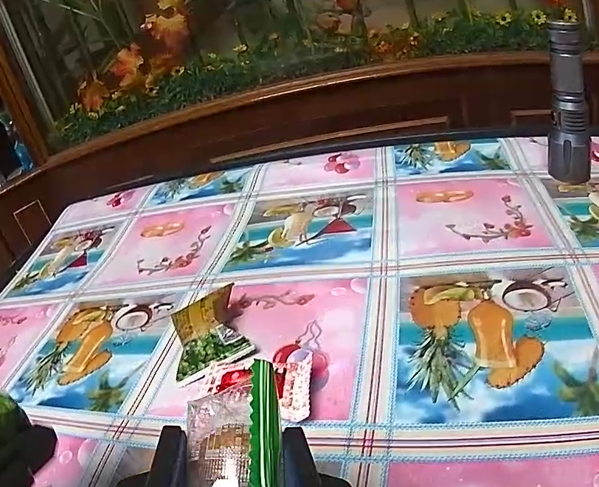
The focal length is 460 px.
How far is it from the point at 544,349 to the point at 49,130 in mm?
1516

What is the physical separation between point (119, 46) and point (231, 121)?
0.42 meters

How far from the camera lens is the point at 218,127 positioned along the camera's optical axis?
1226mm

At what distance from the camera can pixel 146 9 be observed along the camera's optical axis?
44.45 inches

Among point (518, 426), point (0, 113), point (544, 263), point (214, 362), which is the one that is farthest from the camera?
point (0, 113)

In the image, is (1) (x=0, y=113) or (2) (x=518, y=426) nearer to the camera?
(2) (x=518, y=426)

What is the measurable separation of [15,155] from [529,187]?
1.54 metres

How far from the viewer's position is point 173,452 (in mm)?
94

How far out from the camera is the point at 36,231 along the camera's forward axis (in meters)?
1.35

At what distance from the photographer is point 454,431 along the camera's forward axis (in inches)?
7.74

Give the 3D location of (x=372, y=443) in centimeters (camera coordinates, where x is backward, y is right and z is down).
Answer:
(-20.1, 3.7, 9.4)

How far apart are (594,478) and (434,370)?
107 mm

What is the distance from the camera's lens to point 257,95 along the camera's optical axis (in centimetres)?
118.0

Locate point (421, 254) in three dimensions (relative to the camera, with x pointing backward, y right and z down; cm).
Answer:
(-33.1, 9.1, 0.6)

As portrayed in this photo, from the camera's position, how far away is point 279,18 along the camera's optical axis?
3.788 feet

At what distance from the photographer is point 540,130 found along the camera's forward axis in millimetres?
487

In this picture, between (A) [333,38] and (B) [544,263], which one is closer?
(B) [544,263]

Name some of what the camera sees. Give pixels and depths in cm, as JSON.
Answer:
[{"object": "yellow-green packet", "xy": [209, 341], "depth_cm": 26.7}, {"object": "red-white sweet", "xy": [293, 378], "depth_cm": 23.1}]
